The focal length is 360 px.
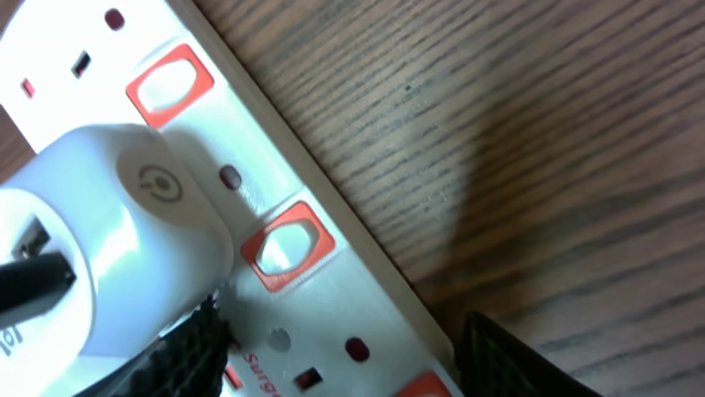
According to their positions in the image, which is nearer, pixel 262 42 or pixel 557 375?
pixel 557 375

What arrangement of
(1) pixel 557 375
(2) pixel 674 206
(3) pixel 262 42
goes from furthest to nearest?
(3) pixel 262 42
(2) pixel 674 206
(1) pixel 557 375

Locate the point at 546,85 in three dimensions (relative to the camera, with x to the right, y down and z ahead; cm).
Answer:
(4.9, -2.8, 8.9)

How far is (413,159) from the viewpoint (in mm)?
101

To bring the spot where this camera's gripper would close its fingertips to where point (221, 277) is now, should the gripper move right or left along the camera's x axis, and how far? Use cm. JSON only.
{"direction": "left", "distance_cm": 3.0}

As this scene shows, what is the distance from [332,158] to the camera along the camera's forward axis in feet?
0.354

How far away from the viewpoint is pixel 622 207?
0.289 feet

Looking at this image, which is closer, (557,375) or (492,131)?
(557,375)

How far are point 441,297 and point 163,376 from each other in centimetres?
7.2

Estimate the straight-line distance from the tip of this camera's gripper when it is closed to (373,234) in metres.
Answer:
0.028

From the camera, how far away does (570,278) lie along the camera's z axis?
94mm

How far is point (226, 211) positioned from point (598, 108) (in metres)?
0.096

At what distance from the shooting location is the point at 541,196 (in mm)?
93

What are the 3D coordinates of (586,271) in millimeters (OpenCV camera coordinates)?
(62, 20, 92)

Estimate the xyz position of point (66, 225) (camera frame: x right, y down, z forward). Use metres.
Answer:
(-0.051, 0.005, 0.064)

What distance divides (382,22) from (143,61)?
66mm

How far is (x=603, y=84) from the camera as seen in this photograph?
8.5 centimetres

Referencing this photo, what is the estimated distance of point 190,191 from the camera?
80mm

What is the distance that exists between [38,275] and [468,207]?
95 millimetres

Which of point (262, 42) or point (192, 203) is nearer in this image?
point (192, 203)

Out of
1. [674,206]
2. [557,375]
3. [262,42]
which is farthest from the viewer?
[262,42]

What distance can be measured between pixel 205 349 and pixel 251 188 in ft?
0.129

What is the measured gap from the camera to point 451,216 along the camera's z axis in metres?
0.100

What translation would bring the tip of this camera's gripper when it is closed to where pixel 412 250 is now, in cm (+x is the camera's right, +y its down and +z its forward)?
(1.9, -1.9, 1.0)

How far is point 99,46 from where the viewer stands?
97 millimetres

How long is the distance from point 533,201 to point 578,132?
2.0 cm
